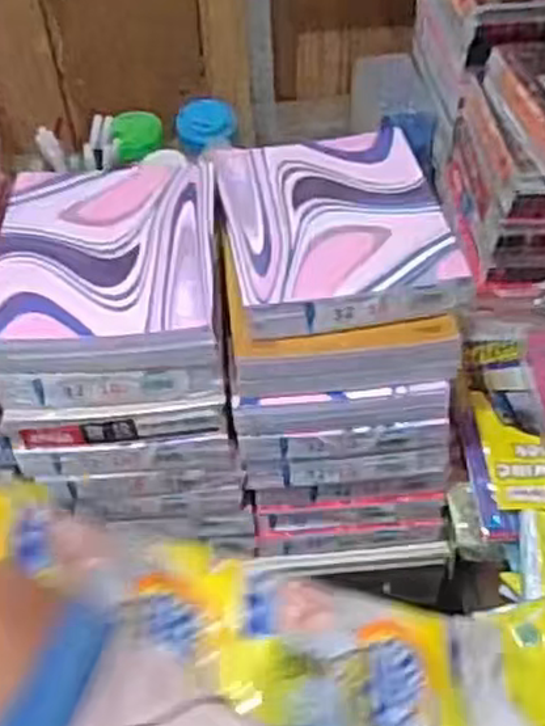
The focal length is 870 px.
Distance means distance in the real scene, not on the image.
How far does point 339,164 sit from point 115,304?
23.2cm

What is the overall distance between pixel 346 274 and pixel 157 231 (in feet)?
0.483

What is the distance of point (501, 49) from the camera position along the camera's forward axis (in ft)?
2.705

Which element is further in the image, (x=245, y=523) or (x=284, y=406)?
(x=245, y=523)

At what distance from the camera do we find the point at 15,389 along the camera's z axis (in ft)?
2.000

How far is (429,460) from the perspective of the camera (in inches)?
26.79

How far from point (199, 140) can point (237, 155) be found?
30.3 centimetres

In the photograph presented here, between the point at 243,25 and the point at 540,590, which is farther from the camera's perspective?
the point at 243,25

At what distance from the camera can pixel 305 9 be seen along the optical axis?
1118mm

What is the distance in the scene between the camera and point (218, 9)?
109.6cm

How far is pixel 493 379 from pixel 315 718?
47.4 centimetres

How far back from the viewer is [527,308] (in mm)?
811

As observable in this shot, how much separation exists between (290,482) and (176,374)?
0.142 meters

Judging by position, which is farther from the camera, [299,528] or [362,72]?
[362,72]

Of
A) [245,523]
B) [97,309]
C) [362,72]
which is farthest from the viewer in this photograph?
[362,72]

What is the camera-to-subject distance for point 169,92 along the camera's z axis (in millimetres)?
1149

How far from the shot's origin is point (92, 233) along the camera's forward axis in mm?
672

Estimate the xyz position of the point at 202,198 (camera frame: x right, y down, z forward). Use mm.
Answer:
(-55, -124, 699)

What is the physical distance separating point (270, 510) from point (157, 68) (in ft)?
2.150

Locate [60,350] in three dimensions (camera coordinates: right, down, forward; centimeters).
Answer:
(-14.4, -0.6, 59.6)

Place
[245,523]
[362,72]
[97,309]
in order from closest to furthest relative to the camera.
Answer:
[97,309] → [245,523] → [362,72]

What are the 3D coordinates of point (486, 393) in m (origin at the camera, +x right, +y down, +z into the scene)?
(0.188, 0.029, 0.766)

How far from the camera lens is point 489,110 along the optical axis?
831 mm
